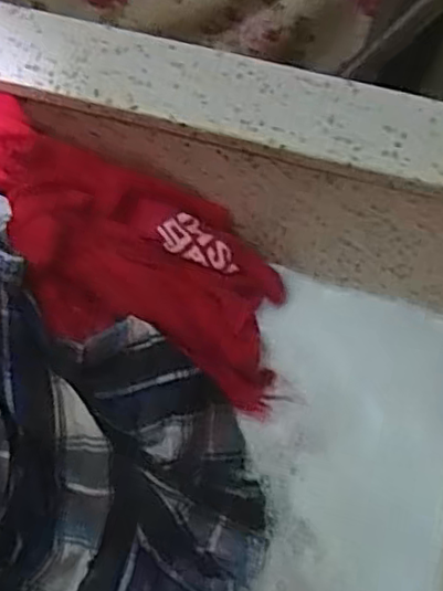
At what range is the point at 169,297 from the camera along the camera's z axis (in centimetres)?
54.0

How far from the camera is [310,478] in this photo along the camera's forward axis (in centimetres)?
56.2

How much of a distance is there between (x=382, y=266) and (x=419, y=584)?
0.779 feet

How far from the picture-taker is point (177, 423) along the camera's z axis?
20.75 inches

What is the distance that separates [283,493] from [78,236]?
0.253m

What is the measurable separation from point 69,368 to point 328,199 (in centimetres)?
22.9

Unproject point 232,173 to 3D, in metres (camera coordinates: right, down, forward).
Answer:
(0.007, -0.093, 0.530)

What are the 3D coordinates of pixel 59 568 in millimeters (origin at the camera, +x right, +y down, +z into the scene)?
(-110, 182, 466)

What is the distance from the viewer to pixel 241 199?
559 millimetres

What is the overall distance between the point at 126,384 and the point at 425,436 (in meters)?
0.244

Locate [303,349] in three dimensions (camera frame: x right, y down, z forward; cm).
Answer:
(6.6, 4.4, 60.7)

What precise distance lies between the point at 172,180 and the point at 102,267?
9.7 centimetres

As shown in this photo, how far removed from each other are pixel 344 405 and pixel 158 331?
0.567 feet

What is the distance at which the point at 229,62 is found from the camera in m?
0.513

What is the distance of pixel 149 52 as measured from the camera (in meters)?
0.510

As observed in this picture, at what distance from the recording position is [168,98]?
19.60 inches

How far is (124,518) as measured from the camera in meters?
0.495

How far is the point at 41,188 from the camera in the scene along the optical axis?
0.489 metres
